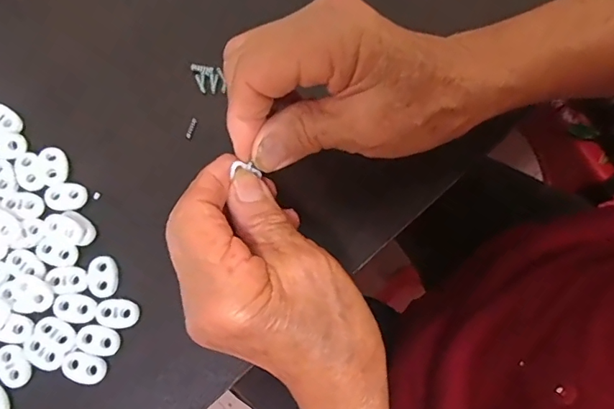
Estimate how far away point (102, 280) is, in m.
0.264
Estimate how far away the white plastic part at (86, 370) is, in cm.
25.3
